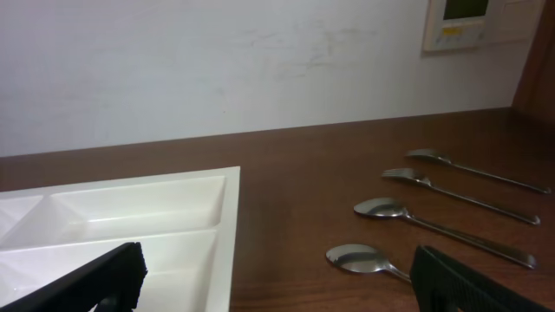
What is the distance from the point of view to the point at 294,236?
0.348 m

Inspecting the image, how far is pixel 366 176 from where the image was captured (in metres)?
0.446

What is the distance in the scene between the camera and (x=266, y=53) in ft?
1.840

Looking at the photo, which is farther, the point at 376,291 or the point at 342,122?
the point at 342,122

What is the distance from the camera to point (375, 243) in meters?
0.327

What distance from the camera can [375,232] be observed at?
13.44 inches

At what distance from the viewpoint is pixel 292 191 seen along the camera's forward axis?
429 millimetres

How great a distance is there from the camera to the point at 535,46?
58.2 centimetres

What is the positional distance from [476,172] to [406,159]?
0.101 metres

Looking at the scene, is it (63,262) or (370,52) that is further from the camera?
(370,52)

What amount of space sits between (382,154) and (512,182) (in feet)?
0.603

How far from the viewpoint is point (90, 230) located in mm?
383

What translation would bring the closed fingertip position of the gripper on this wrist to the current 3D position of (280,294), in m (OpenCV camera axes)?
(0.006, 0.105, 0.185)

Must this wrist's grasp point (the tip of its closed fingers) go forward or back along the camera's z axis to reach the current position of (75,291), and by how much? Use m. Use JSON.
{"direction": "back", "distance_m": 0.030}

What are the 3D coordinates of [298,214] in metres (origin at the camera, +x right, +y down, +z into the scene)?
(0.032, 0.081, 0.381)

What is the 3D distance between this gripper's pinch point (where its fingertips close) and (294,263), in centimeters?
23.4

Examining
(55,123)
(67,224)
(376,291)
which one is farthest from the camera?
(55,123)

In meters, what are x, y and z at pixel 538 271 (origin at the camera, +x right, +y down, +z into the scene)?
(0.262, 0.116, 0.278)

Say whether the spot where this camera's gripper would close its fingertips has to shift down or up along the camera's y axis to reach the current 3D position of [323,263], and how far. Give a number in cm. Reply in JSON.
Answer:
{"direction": "down", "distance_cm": 8.5}

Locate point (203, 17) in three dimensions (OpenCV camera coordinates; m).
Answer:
(-0.135, -0.258, 0.526)

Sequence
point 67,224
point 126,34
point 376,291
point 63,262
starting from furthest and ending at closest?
point 126,34 → point 67,224 → point 63,262 → point 376,291

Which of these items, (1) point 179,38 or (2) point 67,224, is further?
(1) point 179,38

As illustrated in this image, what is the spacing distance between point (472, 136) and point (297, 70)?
36.2 centimetres

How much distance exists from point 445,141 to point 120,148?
66.1cm

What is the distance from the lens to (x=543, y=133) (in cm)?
52.0

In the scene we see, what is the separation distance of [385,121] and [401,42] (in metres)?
0.165

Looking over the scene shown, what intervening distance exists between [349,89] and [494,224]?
36.5cm
